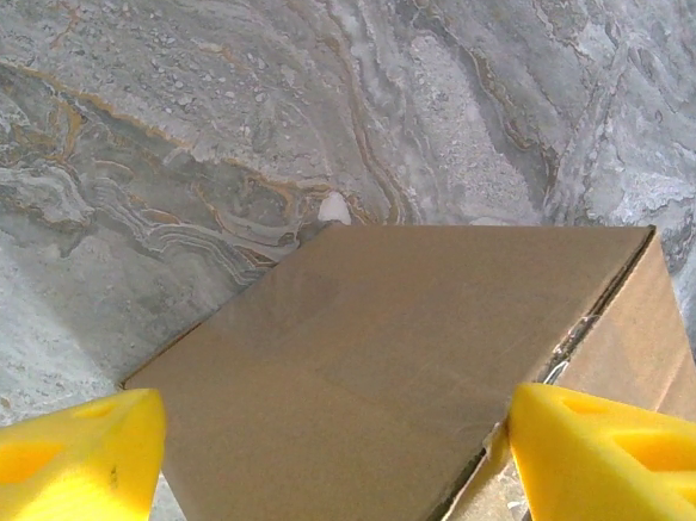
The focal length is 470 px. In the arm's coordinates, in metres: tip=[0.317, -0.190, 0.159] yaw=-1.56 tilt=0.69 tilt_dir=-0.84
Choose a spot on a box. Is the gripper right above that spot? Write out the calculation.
Box: pixel (343, 392)
Where the gripper would land: (168, 309)
Error right in the picture ≈ 0.017 m
Error up in the picture ≈ -0.005 m
Picture right, in the arm's axes = (cos(yaw), sin(yaw)) = (cos(-1.56), sin(-1.56)) = (0.011, -1.000)
Picture up, in the arm's axes = (-sin(yaw), cos(yaw)) = (1.000, 0.011)
Move = error right × picture right + error up × picture up = 0.017 × (0.011, -1.000) + (-0.005) × (1.000, 0.011) = (-0.005, -0.017) m
Target = tip + move = (0.317, -0.190) + (-0.005, -0.017) = (0.312, -0.207) m
Length of the move = √((-0.005)² + (-0.017)²) = 0.018 m
Lined up (within 0.02 m)? 0.018 < 0.02, so yes
